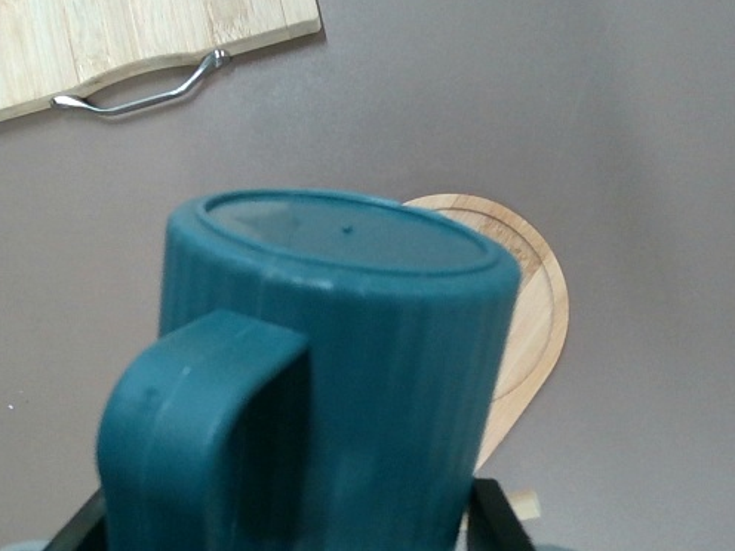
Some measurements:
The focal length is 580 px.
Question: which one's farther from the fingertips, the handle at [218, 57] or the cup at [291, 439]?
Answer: The handle.

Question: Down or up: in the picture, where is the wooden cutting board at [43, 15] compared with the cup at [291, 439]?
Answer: Up.

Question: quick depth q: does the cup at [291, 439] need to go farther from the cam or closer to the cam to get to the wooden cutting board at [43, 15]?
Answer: Farther.

